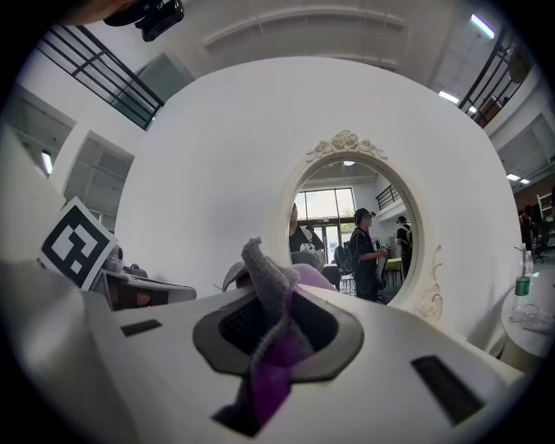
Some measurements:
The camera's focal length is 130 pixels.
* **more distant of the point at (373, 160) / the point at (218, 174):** the point at (218, 174)
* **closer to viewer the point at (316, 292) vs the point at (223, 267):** the point at (316, 292)
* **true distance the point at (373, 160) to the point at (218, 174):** 63.6 cm
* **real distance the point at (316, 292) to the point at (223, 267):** 46.7 cm
